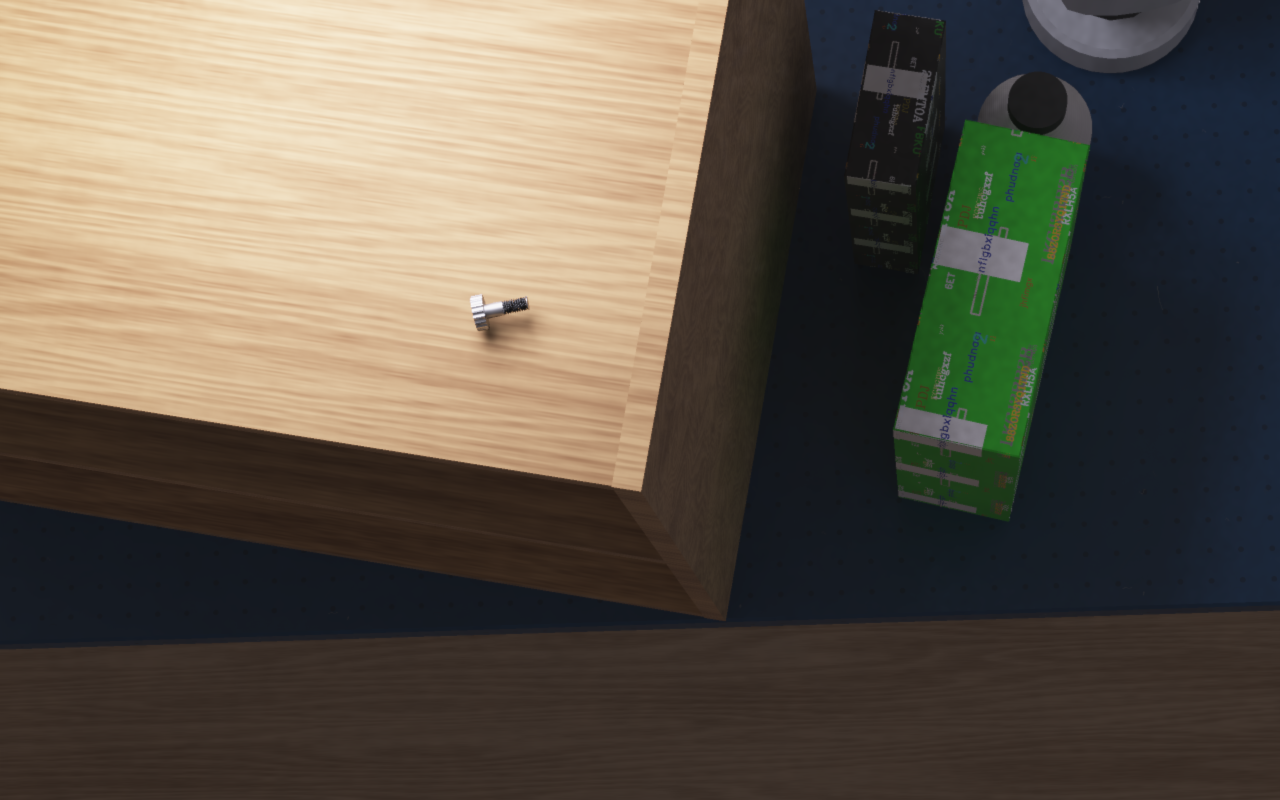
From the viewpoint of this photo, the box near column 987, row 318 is 1.4 metres away.
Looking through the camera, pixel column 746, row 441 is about 1.5 metres away.
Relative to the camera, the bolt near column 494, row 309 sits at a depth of 1.1 metres.
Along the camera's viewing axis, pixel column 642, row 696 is 2.3 metres out.
